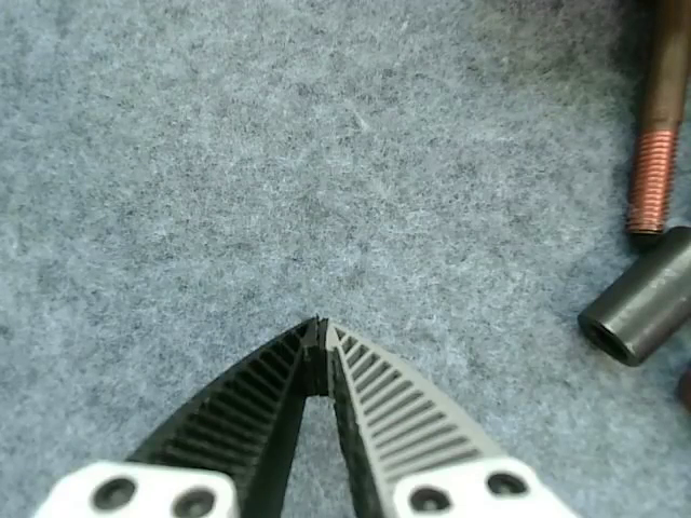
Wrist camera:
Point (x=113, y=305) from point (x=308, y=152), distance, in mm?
67 millimetres.

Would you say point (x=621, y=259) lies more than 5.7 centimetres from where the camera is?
Yes.

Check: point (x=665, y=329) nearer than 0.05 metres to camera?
No.

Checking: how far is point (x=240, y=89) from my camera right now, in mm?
135 millimetres.

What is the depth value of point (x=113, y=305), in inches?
5.2 inches.

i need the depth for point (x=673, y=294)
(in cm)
11.0 centimetres.

